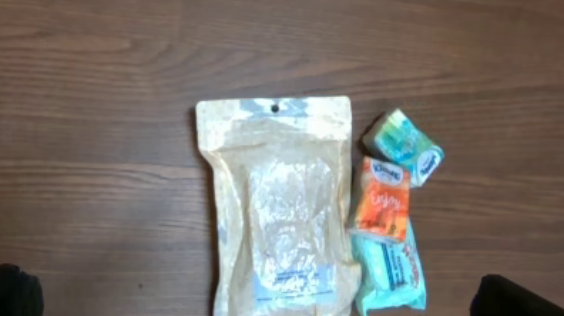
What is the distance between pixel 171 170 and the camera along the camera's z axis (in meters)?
0.438

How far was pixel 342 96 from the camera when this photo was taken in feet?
1.668

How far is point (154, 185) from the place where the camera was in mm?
432

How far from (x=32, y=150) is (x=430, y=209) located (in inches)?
16.26

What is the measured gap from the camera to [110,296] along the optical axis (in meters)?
0.409

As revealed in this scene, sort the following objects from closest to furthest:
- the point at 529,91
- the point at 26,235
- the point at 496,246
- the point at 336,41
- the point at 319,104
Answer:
the point at 26,235 → the point at 319,104 → the point at 336,41 → the point at 496,246 → the point at 529,91

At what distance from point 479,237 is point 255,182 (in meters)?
0.278

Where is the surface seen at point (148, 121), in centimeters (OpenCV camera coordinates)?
(-12.8, -3.5, 43.6)

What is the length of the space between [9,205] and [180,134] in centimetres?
16.3

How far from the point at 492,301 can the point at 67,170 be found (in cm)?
39.3

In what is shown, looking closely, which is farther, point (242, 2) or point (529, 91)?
point (529, 91)

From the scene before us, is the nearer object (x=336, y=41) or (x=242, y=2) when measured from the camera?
(x=242, y=2)

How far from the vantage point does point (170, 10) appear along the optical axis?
456 mm

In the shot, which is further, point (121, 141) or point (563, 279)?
point (563, 279)

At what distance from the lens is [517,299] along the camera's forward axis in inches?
3.36

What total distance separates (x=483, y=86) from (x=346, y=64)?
0.599 ft

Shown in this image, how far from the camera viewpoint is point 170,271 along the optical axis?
42.8 cm

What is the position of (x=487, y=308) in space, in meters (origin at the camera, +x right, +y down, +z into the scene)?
(0.040, 0.029, 0.094)

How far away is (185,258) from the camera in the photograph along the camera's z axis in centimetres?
43.4

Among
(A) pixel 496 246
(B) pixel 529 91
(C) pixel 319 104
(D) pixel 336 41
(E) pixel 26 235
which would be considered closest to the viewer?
(E) pixel 26 235

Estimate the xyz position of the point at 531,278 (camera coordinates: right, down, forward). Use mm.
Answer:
(287, 138, 560)

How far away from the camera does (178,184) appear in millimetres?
439

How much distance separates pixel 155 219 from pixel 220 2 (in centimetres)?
23.2
